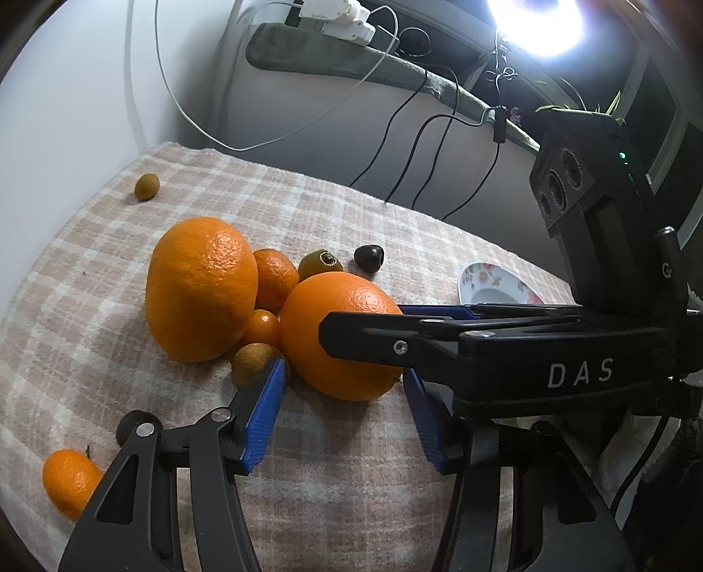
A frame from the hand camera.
lens-to-spot at (252,195) distance: 9.8 in
distance camera to the spot at (268,335): 5.6 in
the spot at (252,195) → the spot at (268,335) length: 6.7 in
spatial distance the spot at (447,429) to the spot at (404,454): 3.3 in
